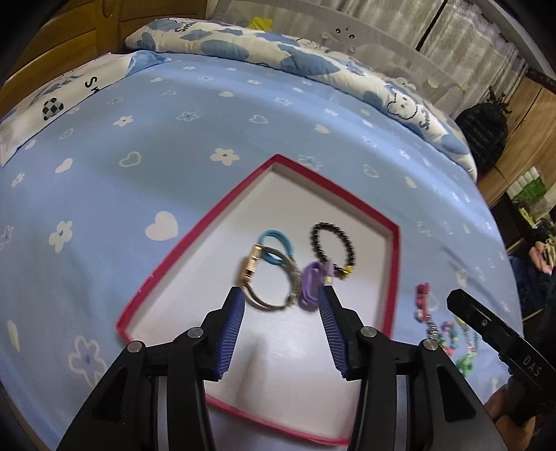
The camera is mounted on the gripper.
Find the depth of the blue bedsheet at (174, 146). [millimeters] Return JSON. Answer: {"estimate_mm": 282}
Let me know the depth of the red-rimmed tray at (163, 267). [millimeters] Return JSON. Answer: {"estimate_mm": 156}
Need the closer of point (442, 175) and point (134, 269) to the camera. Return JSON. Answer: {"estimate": "point (134, 269)"}
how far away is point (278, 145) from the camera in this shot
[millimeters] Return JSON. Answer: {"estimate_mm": 349}
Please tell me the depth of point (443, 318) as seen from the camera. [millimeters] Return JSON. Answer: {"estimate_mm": 246}
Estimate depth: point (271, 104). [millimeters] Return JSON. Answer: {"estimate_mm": 445}
